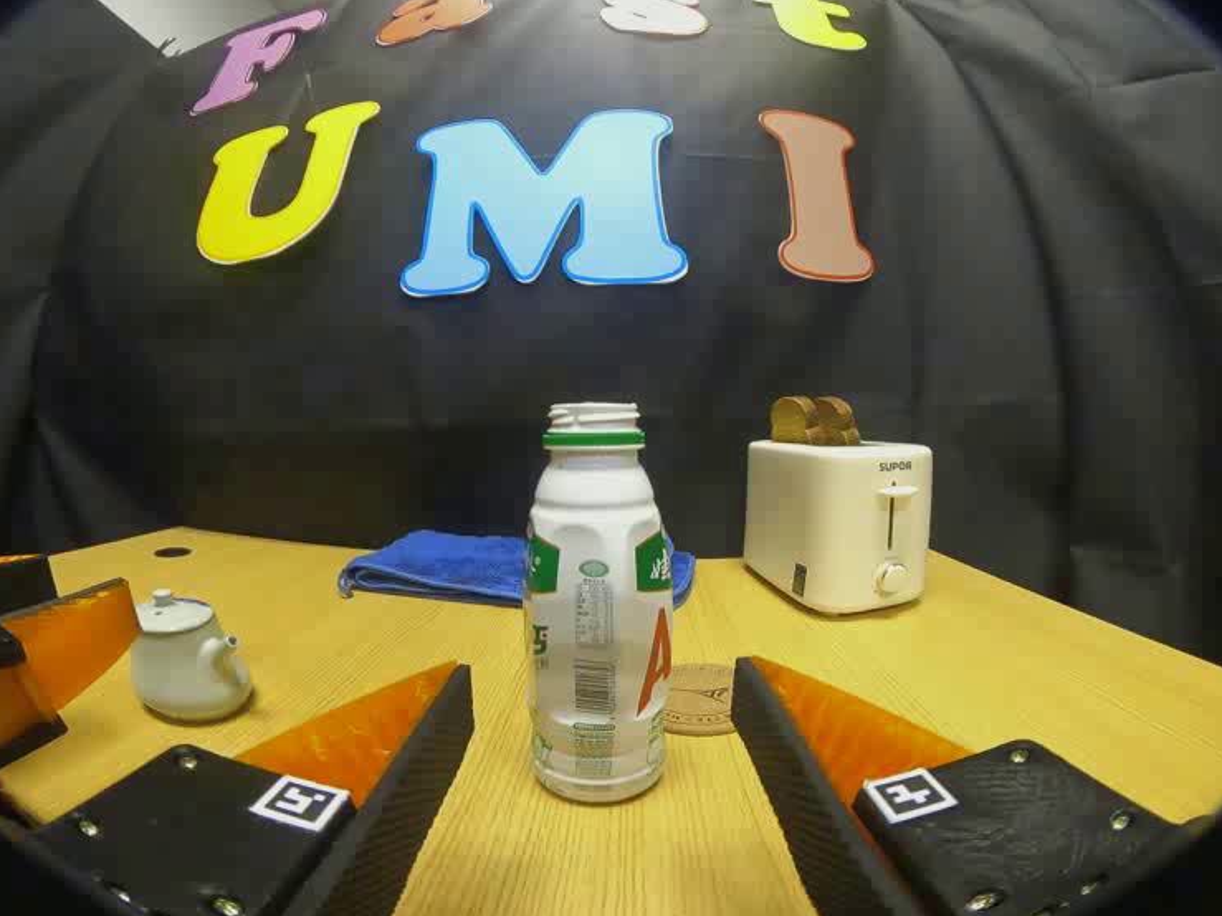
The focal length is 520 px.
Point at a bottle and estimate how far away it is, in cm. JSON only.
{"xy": [597, 612], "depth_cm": 17.2}
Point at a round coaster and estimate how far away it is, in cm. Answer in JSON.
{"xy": [701, 696], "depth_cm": 28.2}
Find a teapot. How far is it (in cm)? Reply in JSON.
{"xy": [187, 657], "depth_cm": 18.7}
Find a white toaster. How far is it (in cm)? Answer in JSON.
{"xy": [840, 523], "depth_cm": 38.9}
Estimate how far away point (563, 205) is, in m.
0.58
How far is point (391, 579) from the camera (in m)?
0.48
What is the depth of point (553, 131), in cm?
57.6
